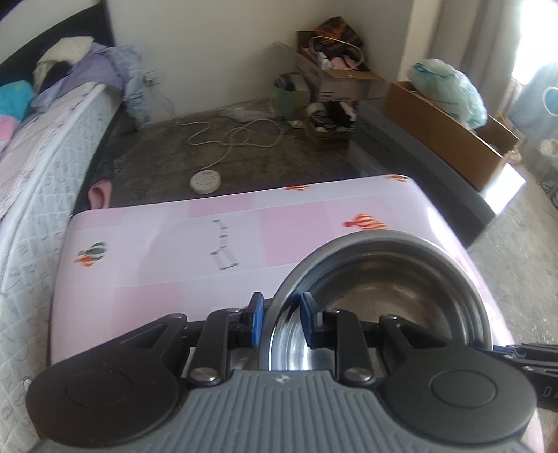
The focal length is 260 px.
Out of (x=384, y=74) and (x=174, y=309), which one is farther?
(x=384, y=74)

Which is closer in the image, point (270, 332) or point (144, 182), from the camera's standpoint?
point (270, 332)

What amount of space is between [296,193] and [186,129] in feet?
3.971

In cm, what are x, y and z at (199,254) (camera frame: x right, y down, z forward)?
(-10.2, 2.0, 31.6)

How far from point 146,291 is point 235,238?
0.435ft

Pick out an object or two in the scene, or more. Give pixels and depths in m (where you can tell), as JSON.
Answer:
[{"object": "cardboard box", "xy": [450, 136], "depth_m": 0.524}, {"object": "bed", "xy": [38, 167]}, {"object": "white round socket", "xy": [205, 181], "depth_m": 1.046}, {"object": "steel bowl", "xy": [394, 289], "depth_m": 0.169}, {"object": "grey cabinet", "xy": [419, 153], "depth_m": 0.646}, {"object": "pink balloon-print table", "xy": [167, 268], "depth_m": 0.302}]

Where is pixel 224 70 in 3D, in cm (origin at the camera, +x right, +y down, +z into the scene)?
(-33.3, -98.1, 126.5)

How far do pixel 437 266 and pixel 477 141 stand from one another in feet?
1.754

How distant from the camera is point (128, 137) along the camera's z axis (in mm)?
1299

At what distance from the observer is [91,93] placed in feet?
2.355

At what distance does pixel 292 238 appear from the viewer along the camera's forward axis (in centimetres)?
33.2

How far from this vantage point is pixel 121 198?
39.88 inches

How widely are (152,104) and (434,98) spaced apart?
58.70 inches

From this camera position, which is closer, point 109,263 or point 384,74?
point 109,263

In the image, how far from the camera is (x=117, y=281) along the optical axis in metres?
0.287

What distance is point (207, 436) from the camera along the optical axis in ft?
0.130

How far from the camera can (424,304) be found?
162 mm

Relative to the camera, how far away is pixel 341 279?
0.548 feet
